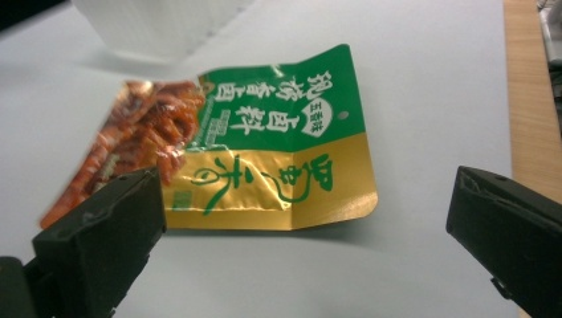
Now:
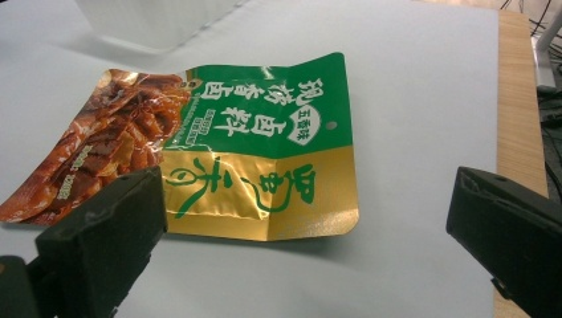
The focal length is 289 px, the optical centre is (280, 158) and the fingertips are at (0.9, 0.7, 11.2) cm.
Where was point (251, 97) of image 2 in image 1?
[263, 95]
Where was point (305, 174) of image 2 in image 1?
[322, 164]
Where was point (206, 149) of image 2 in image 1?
[224, 148]
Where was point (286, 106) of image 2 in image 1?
[298, 101]
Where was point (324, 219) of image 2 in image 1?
[344, 204]
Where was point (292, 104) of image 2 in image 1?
[303, 98]
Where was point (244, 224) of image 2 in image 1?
[268, 216]
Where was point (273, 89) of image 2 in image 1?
[284, 85]
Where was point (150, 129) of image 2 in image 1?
[170, 134]
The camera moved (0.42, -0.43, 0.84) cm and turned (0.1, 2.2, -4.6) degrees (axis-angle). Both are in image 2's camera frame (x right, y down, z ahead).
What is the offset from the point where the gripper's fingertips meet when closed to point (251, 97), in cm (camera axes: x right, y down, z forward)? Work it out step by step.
Match in image 1: (263, 95)
Lens distortion: small
With the camera's turn undone = (263, 95) rotated by (-0.1, -2.2, 4.6) degrees = (257, 94)
Parallax in x = 257 - 251 = 6 px, too small to triangulate
Depth ≈ 23.9 cm
Right of the camera = (x - centre x) * depth / focal length = (251 - 280) * 23.9 / 289 = -2.4 cm
Down from the camera = (y - centre y) * depth / focal length = (97 - 158) * 23.9 / 289 = -5.0 cm
Offset = (right, down, depth) - fingertips = (-2.4, -5.0, 23.9) - (0.9, 0.7, 11.2) = (-3.3, -5.7, 12.7) cm
If I closed now, would that point be between the fingertips? no
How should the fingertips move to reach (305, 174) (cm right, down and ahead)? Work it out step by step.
Match in image 1: (322, 164)
Lens distortion: small
With the camera's turn undone = (322, 164) rotated by (-0.1, -2.2, 4.6) degrees = (310, 167)
Parallax in y = 167 - 174 = -7 px, too small to triangulate
Depth ≈ 18.5 cm
Right of the camera = (x - centre x) * depth / focal length = (305 - 280) * 18.5 / 289 = 1.6 cm
Down from the camera = (y - centre y) * depth / focal length = (174 - 158) * 18.5 / 289 = 1.0 cm
Offset = (right, down, depth) - fingertips = (1.6, 1.0, 18.5) - (0.9, 0.7, 11.2) = (0.7, 0.3, 7.3) cm
If I closed now, would that point be between the fingertips? no
